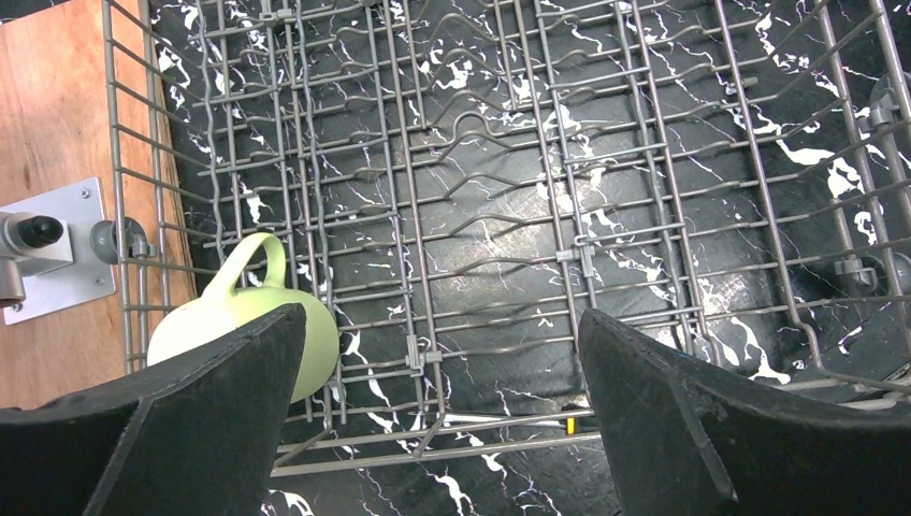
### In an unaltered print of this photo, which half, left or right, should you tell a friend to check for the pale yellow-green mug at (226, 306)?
left

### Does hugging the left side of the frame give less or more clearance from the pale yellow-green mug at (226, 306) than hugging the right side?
less

